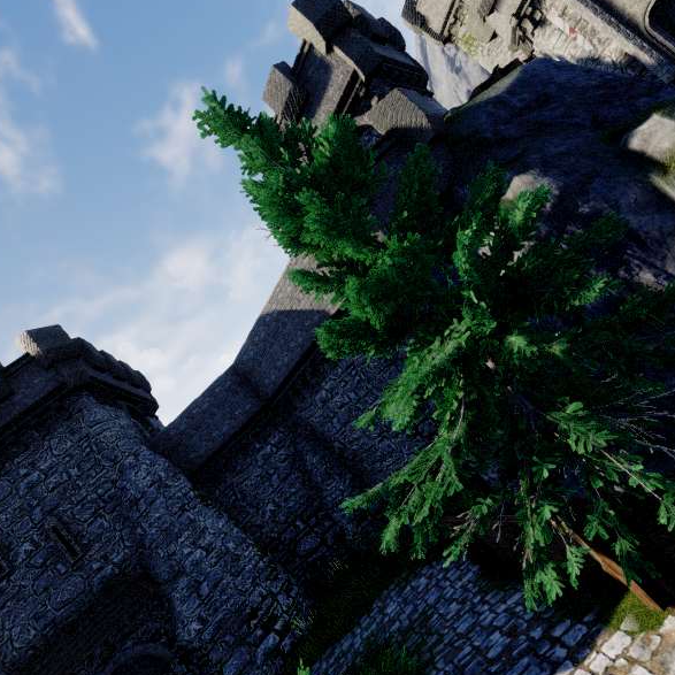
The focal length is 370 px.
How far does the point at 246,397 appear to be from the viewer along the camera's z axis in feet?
59.0

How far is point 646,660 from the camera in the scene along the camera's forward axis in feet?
12.5

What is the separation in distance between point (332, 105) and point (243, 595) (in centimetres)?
1938

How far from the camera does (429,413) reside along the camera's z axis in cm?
1337

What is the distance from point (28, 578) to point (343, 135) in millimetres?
19269

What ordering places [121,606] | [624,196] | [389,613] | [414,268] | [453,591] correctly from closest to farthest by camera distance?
[414,268] → [624,196] → [453,591] → [389,613] → [121,606]

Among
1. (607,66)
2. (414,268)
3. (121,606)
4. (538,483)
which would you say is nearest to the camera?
(538,483)

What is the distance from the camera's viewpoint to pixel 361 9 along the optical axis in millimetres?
15178

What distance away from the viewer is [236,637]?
13.7m

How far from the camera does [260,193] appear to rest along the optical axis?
612 cm

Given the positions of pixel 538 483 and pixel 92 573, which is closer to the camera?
pixel 538 483

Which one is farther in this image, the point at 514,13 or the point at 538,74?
the point at 514,13

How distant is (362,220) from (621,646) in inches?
241

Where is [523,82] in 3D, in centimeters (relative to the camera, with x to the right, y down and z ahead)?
(575, -787, 1150)

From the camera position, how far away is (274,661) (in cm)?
1328

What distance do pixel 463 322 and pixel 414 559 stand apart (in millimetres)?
11006

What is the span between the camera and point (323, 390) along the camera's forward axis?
52.5 feet

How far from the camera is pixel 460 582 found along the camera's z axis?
933cm

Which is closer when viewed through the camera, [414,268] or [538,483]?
[538,483]

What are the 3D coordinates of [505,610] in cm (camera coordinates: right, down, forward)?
(300, 488, 658)

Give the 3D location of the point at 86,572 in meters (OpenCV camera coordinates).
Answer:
(-9.94, 9.31, 14.39)

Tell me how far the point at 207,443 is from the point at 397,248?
16.2 metres

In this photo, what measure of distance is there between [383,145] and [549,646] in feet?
39.2
